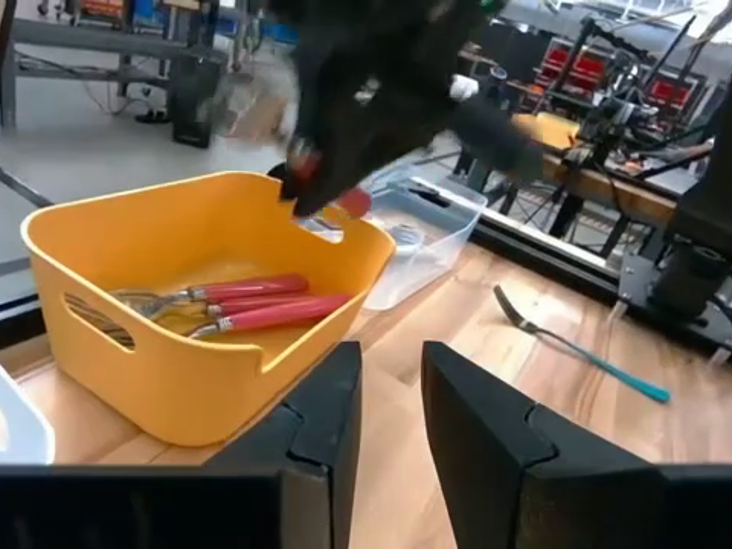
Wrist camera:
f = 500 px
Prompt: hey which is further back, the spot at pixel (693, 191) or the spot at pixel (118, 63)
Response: The spot at pixel (118, 63) is the farther one.

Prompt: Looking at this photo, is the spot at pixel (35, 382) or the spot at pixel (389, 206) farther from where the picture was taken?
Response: Probably the spot at pixel (389, 206).

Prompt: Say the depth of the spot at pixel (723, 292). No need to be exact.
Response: It's roughly 55 cm from the lens.

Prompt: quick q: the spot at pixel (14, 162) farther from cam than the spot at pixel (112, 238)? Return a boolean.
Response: True

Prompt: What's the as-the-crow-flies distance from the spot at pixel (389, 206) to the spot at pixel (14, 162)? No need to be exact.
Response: That's roughly 255 cm.

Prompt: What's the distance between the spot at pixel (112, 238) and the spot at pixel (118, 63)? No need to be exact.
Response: It's about 398 cm.

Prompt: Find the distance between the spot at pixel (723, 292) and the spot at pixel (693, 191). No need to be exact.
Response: Looks like 13 cm.

